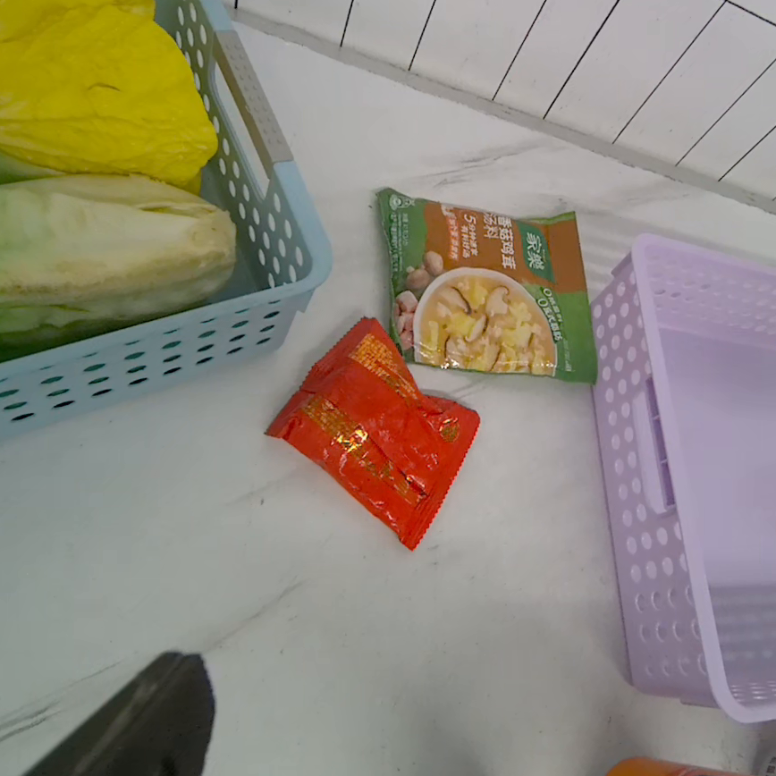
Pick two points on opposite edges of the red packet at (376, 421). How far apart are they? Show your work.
Physical span ≈ 9.9 cm
Edge pixels: (312, 369), (452, 483)
Span in pixels = √((452 - 312)² + (483 - 369)²) = 181 px
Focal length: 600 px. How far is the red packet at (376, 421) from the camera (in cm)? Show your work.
Distance = focal length · physical span / span in pixels = 600 · 9.9 / 181 = 32.8 cm
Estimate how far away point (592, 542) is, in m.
0.376
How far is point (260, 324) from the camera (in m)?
0.293
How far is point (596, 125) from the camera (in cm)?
55.4
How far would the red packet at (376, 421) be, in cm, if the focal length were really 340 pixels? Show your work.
Distance = focal length · physical span / span in pixels = 340 · 9.9 / 181 = 18.6 cm
